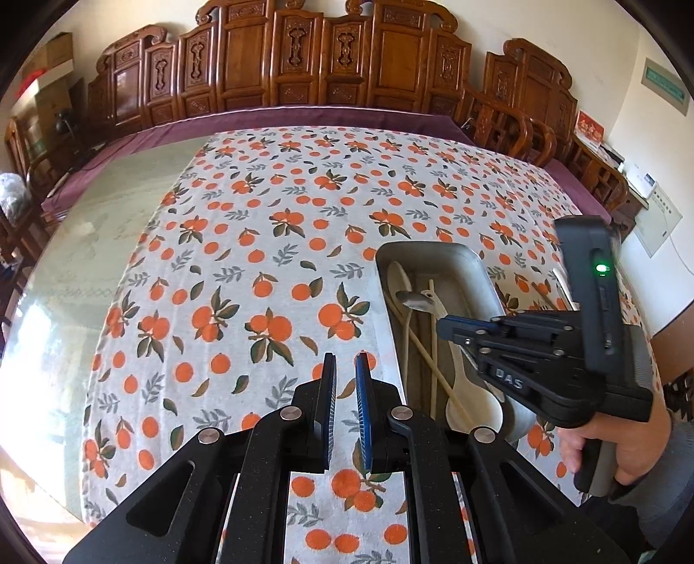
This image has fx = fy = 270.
How far away from the viewer does the spot at pixel 256,402 sit?
A) 9 inches B) 25 inches C) 5 inches D) 15 inches
A
How far does the spot at pixel 240,418 lie from the point of view of this shot?
A) 5 inches B) 8 inches
B
What is the direct line distance between the spot at pixel 476,236 and the spot at pixel 240,418?
A) 49 inches B) 27 inches C) 15 inches D) 87 inches
C
Checking: how far is the spot at pixel 278,301 from my camera right now?
A) 7 inches B) 11 inches
B
What is the true 3D distance from the spot at pixel 278,301 to the spot at pixel 256,402?
A) 4 inches B) 9 inches C) 12 inches D) 6 inches
A
Distance of the spot at pixel 486,174 from the lens?
A) 20 inches B) 9 inches
A
Which is closer: the spot at pixel 476,236, the spot at pixel 546,131?
A) the spot at pixel 546,131 B) the spot at pixel 476,236
B
Can you estimate how far the spot at pixel 546,131 is from the spot at pixel 454,469?
A) 70 inches B) 42 inches
B
